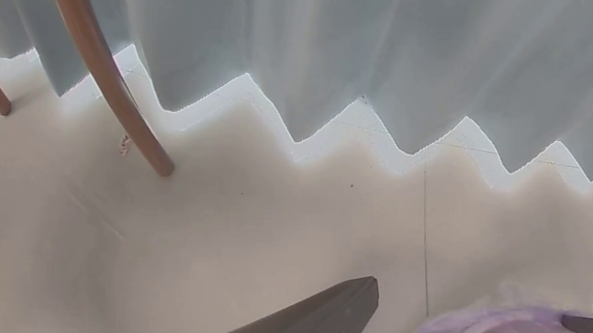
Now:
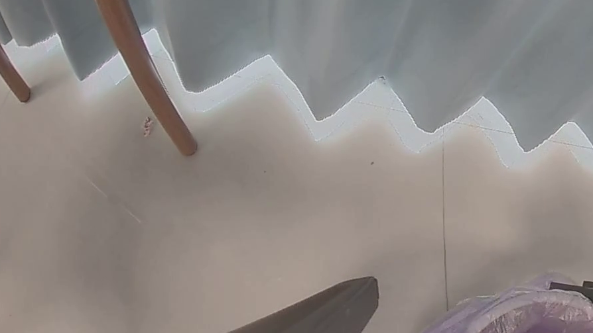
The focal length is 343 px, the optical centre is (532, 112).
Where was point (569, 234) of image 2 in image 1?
[555, 255]
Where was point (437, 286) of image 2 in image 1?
[418, 311]
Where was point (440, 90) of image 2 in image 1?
[422, 110]
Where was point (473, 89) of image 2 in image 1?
[456, 108]
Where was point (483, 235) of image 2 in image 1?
[466, 258]
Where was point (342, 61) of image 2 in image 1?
[319, 81]
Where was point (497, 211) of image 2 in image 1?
[481, 233]
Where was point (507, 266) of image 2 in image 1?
[490, 290]
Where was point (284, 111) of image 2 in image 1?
[262, 130]
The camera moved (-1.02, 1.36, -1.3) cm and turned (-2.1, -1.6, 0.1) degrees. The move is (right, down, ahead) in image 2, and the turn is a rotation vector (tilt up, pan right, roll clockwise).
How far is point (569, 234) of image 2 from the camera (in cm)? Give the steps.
In image 1: (555, 255)
Lens distortion: too large to triangulate
Depth ≈ 64.7 cm
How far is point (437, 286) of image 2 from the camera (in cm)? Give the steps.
In image 1: (418, 311)
Lens distortion: too large to triangulate
Depth ≈ 46.6 cm
